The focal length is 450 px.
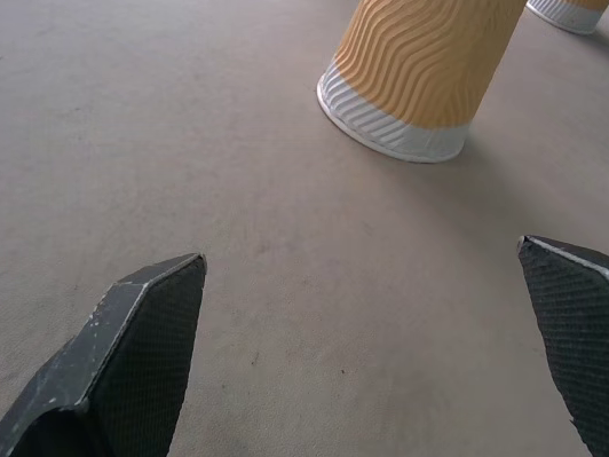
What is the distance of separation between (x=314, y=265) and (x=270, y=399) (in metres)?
0.04

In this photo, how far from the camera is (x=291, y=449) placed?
0.330 ft

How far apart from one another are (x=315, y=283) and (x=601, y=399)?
3.06 inches

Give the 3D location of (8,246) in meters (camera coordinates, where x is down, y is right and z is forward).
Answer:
(0.005, -0.075, 0.116)

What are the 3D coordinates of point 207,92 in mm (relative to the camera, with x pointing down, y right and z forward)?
(-52, -37, 175)

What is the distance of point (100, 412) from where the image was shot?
2.31 inches

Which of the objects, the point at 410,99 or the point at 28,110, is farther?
the point at 410,99

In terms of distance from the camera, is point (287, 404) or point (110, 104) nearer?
point (287, 404)

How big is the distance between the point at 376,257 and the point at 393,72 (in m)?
0.07

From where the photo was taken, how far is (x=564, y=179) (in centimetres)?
20.1

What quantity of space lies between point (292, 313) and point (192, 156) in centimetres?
6.5

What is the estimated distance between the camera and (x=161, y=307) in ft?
0.26

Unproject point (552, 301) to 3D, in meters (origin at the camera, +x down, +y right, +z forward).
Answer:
(0.014, 0.048, 0.084)

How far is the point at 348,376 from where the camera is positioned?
0.12m

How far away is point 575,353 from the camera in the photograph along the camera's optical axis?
0.08 meters

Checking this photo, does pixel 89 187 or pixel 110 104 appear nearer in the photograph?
pixel 89 187

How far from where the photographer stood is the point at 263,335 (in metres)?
0.12

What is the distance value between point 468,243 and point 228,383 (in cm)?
9.8

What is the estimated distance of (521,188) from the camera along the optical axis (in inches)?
7.41

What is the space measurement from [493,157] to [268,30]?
0.12 meters

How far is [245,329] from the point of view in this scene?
0.12 m

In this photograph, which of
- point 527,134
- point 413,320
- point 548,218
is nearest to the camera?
point 413,320

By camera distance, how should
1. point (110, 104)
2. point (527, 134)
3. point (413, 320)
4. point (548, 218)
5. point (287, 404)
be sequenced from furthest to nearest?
point (527, 134) > point (548, 218) > point (110, 104) > point (413, 320) > point (287, 404)
